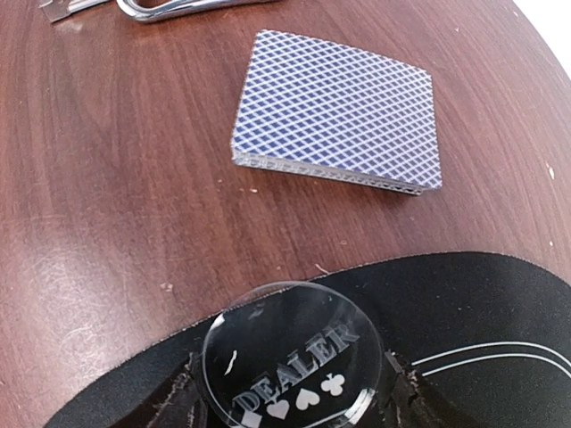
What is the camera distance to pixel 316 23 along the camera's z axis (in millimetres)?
148

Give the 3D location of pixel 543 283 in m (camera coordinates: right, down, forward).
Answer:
(0.151, 0.043, 0.132)

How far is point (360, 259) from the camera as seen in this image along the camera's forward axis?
11.8 cm

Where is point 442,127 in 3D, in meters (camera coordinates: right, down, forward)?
(0.082, -0.046, 0.144)

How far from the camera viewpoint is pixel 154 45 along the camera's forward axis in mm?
126

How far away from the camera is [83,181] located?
104mm

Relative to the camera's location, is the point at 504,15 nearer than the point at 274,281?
No

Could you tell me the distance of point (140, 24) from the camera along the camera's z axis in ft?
0.420

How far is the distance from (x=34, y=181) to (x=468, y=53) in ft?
0.891

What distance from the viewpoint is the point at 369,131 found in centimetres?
11.5

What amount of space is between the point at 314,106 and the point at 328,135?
0.014 meters

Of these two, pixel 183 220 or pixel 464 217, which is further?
pixel 464 217

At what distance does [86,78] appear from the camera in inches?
4.54

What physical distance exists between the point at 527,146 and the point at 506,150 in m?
0.030

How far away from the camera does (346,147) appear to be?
0.361 feet

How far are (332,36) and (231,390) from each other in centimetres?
17.4

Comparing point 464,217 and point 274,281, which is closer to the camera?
point 274,281

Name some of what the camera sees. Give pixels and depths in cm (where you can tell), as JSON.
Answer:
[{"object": "brown table", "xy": [107, 178], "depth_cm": 10.7}, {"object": "clear dealer button", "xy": [290, 357]}]
